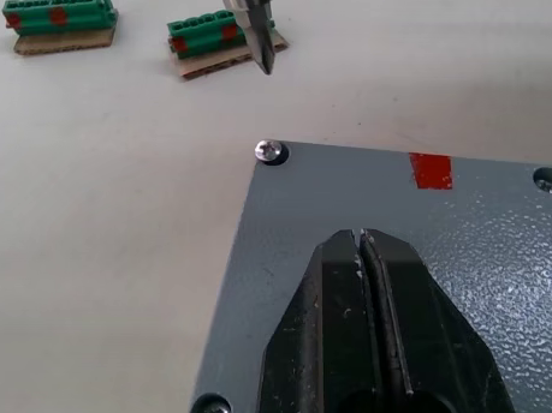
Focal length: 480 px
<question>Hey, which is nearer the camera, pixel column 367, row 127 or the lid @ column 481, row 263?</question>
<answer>the lid @ column 481, row 263</answer>
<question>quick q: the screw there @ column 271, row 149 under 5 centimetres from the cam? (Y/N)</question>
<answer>N</answer>
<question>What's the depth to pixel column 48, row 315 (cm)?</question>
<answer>roughly 15.4 centimetres</answer>
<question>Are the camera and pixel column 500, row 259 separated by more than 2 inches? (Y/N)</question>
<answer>Y</answer>
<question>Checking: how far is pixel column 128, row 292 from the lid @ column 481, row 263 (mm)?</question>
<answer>roughly 110 millimetres</answer>
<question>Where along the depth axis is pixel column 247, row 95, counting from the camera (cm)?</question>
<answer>roughly 20.3 centimetres</answer>
